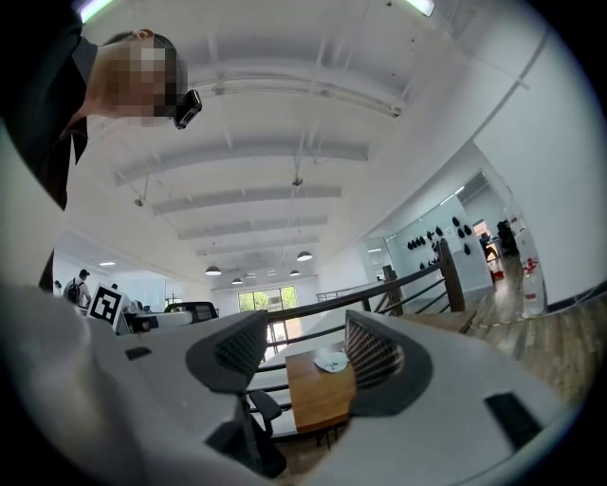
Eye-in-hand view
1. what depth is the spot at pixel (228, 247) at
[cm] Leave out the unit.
556.5
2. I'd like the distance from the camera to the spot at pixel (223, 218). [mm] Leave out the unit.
4224
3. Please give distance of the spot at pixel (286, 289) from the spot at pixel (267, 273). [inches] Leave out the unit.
50.5
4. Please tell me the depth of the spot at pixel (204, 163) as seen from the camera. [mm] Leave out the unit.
2139
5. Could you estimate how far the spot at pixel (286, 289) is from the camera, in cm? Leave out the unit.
711.6
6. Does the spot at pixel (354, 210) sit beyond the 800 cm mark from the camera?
No.
